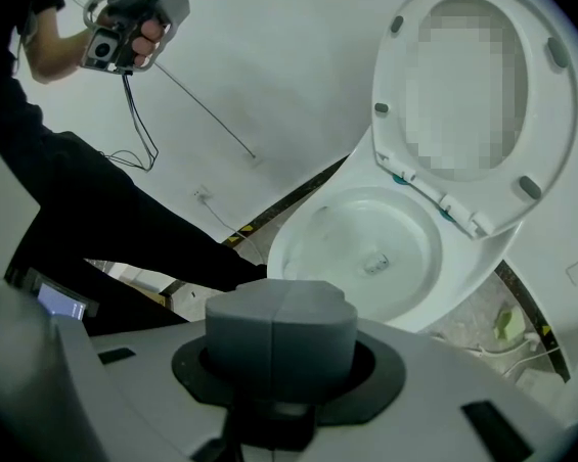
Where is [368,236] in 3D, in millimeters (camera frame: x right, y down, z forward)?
(250, 16, 449)

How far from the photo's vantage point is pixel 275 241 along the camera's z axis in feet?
1.240

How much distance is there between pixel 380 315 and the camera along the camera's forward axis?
0.270 m

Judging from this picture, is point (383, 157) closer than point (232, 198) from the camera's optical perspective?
Yes

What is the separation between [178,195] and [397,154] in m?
0.845

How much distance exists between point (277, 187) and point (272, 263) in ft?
1.988

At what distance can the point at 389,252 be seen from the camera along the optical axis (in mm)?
432

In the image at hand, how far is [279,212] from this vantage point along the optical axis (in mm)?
980

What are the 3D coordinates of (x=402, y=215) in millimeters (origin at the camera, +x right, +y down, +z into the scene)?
(296, -44, 347)

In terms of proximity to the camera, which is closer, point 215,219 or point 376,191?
point 376,191

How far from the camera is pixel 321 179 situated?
3.153 ft

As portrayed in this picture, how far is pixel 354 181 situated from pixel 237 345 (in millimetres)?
424

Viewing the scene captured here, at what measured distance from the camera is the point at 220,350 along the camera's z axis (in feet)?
0.197

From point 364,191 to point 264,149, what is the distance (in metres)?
0.531

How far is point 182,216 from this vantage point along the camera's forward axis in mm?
702

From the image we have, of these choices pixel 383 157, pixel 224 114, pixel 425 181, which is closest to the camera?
pixel 425 181

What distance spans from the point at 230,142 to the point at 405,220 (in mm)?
713

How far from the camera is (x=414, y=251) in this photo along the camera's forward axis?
1.036 ft

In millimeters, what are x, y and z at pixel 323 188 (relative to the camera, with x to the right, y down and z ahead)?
(95, -117, 410)

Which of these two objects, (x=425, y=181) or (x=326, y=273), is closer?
(x=425, y=181)

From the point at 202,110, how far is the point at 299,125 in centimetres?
44.3

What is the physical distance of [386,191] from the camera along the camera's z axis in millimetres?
346

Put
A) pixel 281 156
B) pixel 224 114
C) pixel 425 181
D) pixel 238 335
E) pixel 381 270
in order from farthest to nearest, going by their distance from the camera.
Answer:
pixel 281 156, pixel 224 114, pixel 381 270, pixel 425 181, pixel 238 335
